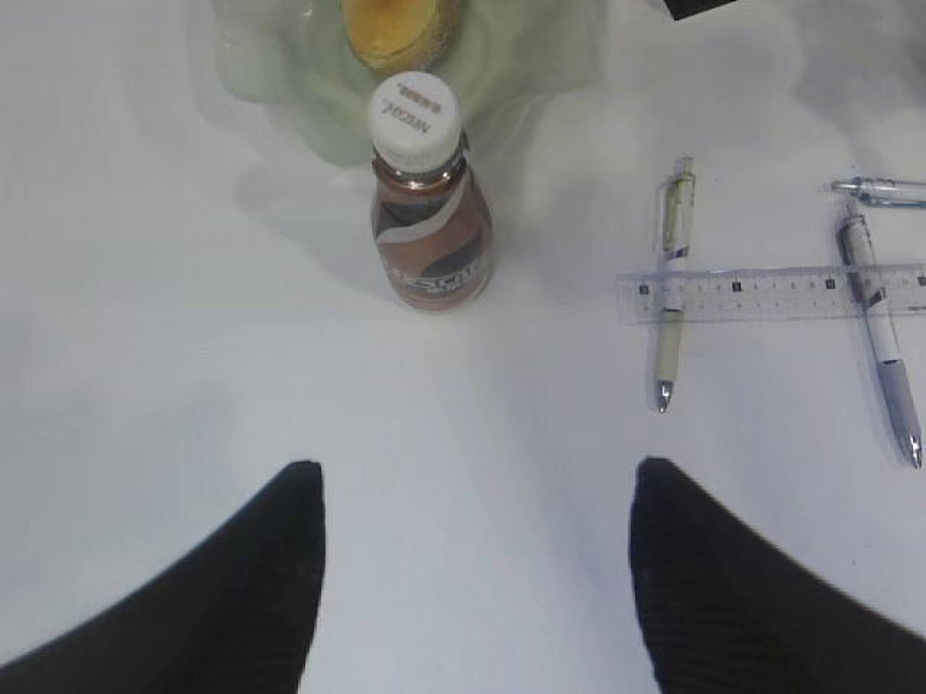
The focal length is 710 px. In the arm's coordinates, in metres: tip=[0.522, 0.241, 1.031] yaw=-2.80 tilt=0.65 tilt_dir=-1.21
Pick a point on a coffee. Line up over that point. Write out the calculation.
Coffee: pixel (430, 217)
Spot straight below the gripper: (474, 522)
Gap right in the image ≈ -0.019 m
Gap up in the image ≈ 0.117 m
Image right, in the arm's axes = (cos(yaw), sin(yaw)) = (cos(-2.80), sin(-2.80)) = (-0.942, -0.335)
Image up, in the arm's axes = (-sin(yaw), cos(yaw)) = (0.335, -0.942)
Move = gap right × image right + gap up × image up = -0.019 × (-0.942, -0.335) + 0.117 × (0.335, -0.942) = (0.057, -0.104) m
Target = tip + move = (0.522, 0.241) + (0.057, -0.104) = (0.579, 0.137) m
Distance to move = √(0.057² + (-0.104)²) = 0.119 m
Lined up already (within 0.02 m)? 0.119 ≥ 0.02, so no
